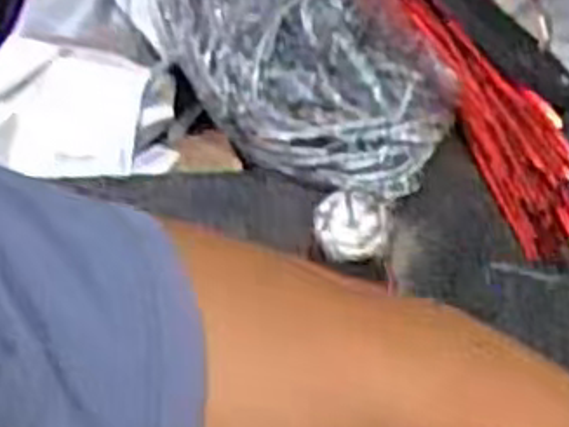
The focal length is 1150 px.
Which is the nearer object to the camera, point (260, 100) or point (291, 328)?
point (291, 328)

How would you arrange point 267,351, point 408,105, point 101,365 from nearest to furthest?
point 101,365 < point 267,351 < point 408,105

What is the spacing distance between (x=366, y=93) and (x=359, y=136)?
3.9cm

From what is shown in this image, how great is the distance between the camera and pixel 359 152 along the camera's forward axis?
0.91 m

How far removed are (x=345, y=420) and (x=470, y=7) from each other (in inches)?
30.33

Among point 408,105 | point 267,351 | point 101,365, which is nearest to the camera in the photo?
point 101,365

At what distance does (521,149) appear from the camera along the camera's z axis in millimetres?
932

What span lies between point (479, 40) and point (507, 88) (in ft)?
0.25

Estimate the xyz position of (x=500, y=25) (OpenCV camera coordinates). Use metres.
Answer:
(0.194, -0.169, 1.020)

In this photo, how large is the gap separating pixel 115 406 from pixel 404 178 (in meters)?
0.66

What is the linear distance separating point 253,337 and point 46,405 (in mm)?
62

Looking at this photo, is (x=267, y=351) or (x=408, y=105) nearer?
(x=267, y=351)

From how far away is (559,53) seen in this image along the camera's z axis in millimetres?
1034

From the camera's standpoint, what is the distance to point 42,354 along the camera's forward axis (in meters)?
0.26

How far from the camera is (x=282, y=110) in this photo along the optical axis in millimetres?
915

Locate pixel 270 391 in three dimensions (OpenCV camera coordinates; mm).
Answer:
(-3, 46, 301)

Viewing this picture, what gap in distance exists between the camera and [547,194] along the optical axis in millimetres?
931

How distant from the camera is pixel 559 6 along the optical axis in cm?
111.5

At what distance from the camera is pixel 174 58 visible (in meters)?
0.94

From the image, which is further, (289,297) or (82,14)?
(82,14)

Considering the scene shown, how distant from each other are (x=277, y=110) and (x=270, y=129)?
0.053ft

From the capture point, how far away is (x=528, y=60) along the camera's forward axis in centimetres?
100.4

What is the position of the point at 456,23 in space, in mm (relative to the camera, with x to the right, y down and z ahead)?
(150, -166, 996)
